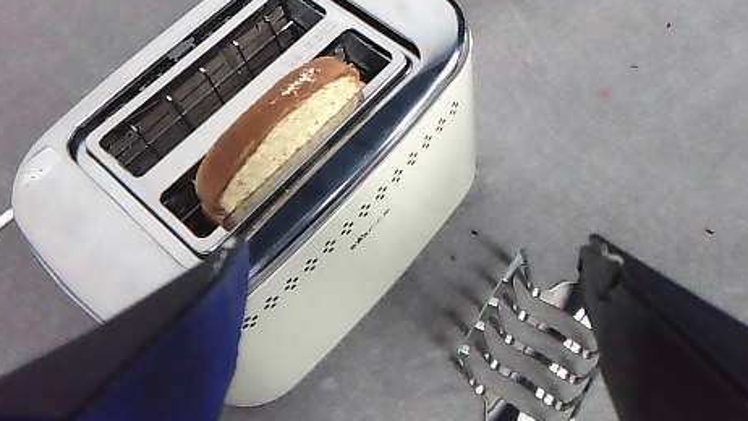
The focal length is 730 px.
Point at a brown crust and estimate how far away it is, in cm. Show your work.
Position in the image: (230, 153)
Endpoints: (200, 200), (336, 58)
Apparent span = sqrt((336 - 200)**2 + (200 - 58)**2) = 197 px
Actual span ~ 9.4 cm
Distance = focal length * actual span / apparent span = 730 * 9.4 / 197 = 34.8 cm
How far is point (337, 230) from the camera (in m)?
0.38
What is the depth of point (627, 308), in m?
0.11
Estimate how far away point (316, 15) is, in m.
0.44
